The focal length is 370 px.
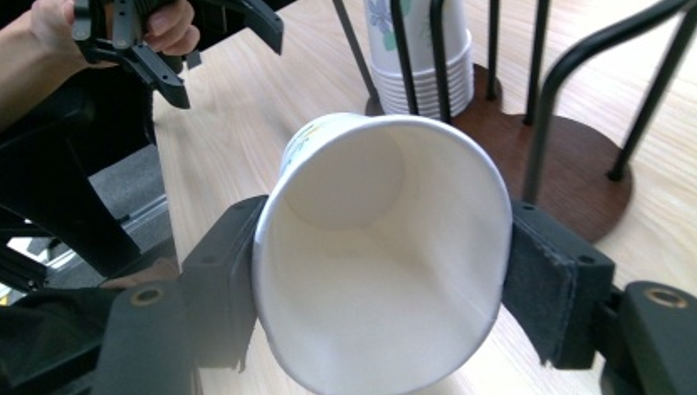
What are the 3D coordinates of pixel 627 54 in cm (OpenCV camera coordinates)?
(21.1, -10.8, 27.4)

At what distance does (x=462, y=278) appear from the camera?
0.332 feet

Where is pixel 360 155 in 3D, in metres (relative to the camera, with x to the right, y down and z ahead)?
(0.005, -0.016, 0.142)

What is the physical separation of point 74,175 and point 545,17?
495mm

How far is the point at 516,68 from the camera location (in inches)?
11.83

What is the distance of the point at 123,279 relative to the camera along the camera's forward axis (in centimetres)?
37.9

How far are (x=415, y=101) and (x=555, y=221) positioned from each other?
0.166m

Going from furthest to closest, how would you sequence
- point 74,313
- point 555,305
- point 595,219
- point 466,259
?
point 74,313, point 595,219, point 466,259, point 555,305

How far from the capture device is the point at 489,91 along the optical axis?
26.6 centimetres

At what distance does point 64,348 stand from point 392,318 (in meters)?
0.297

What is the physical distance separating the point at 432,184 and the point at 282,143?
8.99 inches

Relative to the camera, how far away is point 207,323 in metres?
0.068

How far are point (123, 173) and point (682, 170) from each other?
1.797 meters

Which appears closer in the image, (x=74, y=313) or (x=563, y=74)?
(x=563, y=74)

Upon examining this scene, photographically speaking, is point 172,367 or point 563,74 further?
point 563,74

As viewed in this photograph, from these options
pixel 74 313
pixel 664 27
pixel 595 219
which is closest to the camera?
pixel 595 219

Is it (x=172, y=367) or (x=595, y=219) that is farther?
(x=595, y=219)

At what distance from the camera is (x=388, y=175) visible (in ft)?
0.491

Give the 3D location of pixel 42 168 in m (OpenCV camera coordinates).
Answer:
(-0.337, -0.032, 0.398)

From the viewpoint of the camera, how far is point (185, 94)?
0.216m

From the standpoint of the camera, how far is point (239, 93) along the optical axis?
0.408 metres

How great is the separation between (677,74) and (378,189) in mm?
247

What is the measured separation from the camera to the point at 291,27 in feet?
1.557
